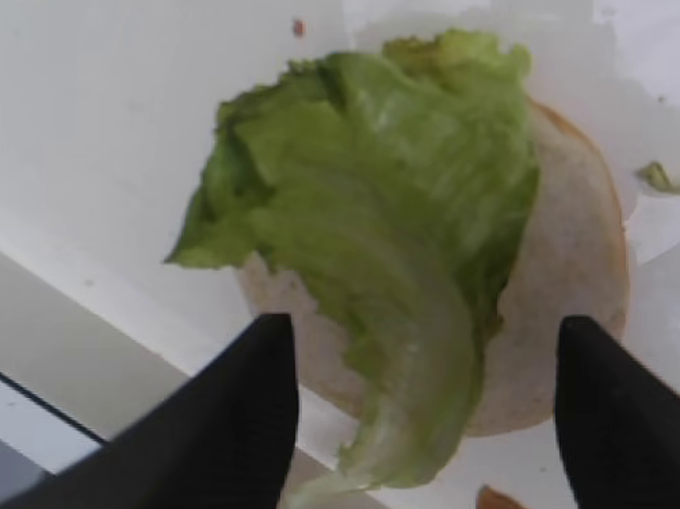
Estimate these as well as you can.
(1) what in-plane offset gets the end effector aligned with the light-green lettuce at (384,192) in the wrist cam view
Solution: Left 0.007m; up 0.033m
